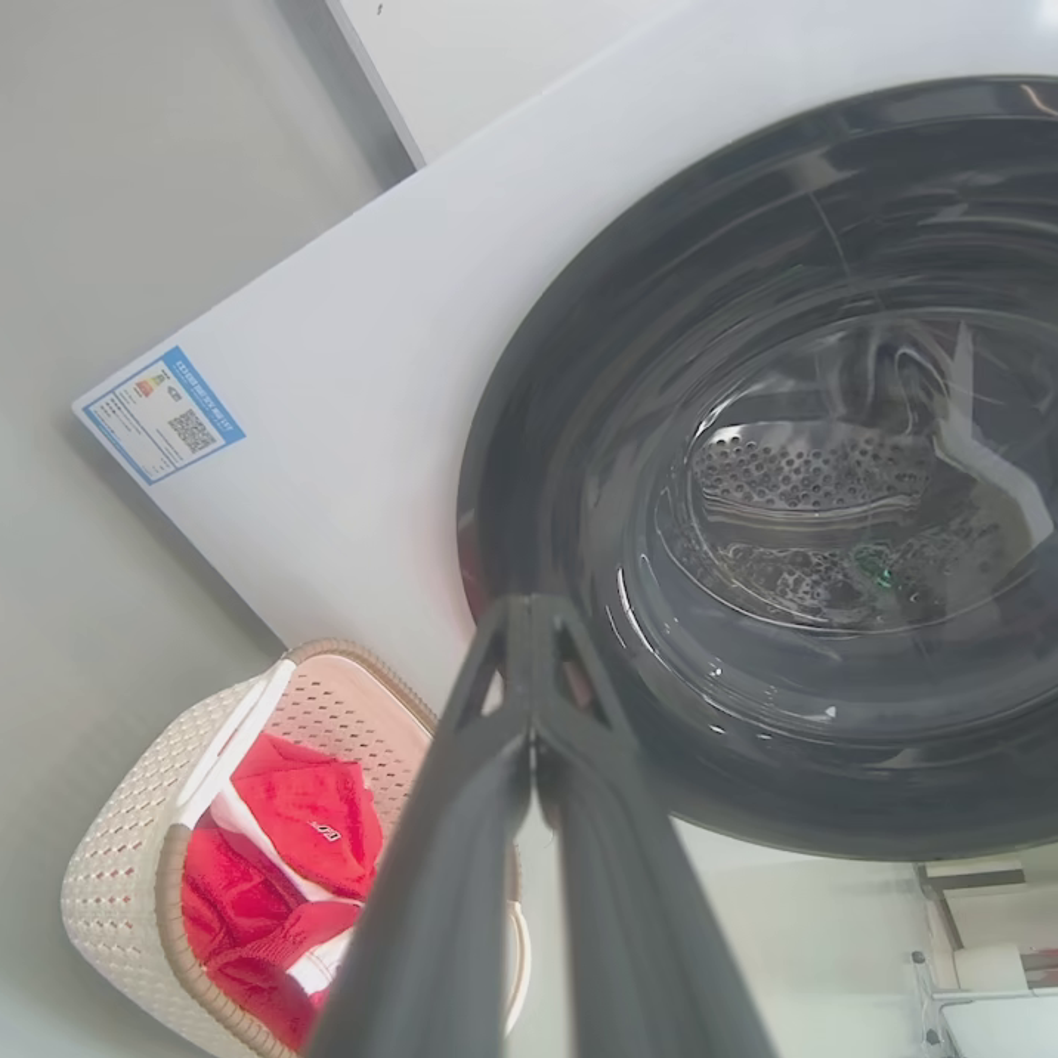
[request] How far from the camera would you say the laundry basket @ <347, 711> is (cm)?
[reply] ~51.6cm
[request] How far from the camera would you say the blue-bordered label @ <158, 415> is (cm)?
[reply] ~47.4cm
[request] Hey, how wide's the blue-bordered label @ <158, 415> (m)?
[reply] ~0.065m
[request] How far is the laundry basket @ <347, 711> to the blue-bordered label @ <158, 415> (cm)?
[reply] ~23.7cm
